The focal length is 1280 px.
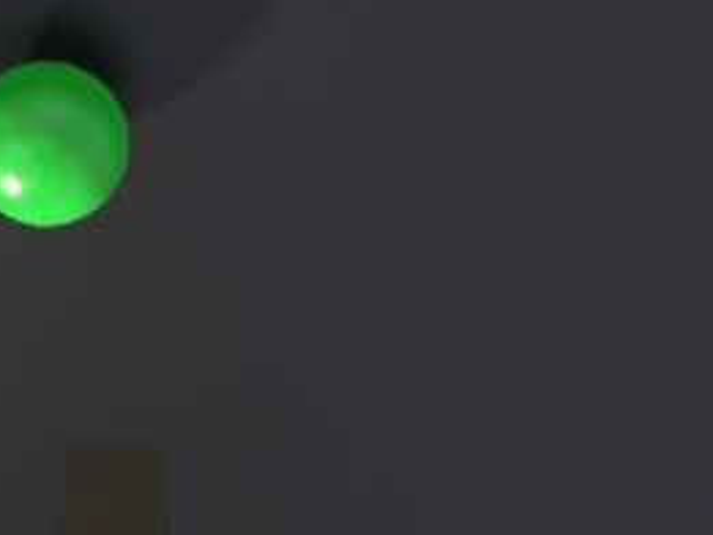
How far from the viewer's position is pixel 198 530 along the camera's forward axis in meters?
0.405

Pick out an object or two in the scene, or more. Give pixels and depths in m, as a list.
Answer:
- ball (47, 143): 0.284 m

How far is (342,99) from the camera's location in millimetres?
332

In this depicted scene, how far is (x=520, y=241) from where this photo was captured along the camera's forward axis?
363 mm

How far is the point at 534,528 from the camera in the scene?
42.3 cm

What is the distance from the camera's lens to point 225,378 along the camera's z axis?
374 millimetres
